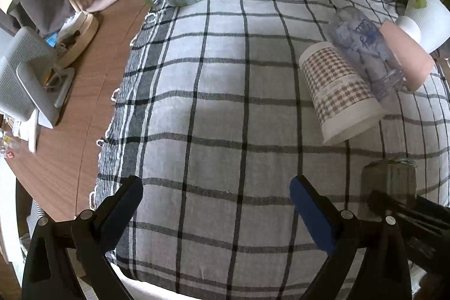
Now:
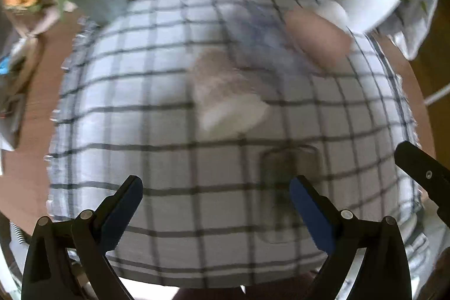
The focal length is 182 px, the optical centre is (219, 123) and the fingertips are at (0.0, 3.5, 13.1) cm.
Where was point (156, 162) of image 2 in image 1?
[256, 164]
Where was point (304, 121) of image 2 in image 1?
[395, 136]
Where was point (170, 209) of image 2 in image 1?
[267, 220]
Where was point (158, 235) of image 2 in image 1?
[245, 250]
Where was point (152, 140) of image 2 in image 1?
[251, 138]
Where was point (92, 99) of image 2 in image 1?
[170, 80]
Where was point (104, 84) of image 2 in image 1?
[187, 66]
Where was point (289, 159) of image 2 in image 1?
[389, 174]
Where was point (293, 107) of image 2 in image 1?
[387, 120]
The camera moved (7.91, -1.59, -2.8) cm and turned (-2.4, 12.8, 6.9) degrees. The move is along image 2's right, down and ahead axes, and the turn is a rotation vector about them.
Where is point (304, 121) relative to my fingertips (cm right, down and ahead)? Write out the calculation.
Same point in image 1: (395, 136)
Lens distortion: too large to triangulate
Estimated depth ≈ 23.8 cm
Right of the camera ≈ 12.0 cm
Down from the camera ≈ -0.3 cm
From the fingertips = (right, down, depth) - fingertips = (12.0, -0.3, 23.8) - (0.0, 3.5, 13.1) = (12.0, -3.8, 10.7) cm
If I closed now, would that point be between the fingertips? no
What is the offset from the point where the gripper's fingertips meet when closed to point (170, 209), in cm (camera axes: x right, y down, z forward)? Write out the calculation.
Same point in image 1: (267, 220)
Lens distortion: too large to triangulate
Estimated depth ≈ 20.2 cm
Right of the camera ≈ -6.0 cm
Down from the camera ≈ 10.6 cm
From the fingertips = (right, down, depth) - fingertips = (-6.0, 10.6, 20.2) - (0.0, 3.5, 13.1) = (-6.0, 7.1, 7.1) cm
If I closed now, would that point be between the fingertips? no
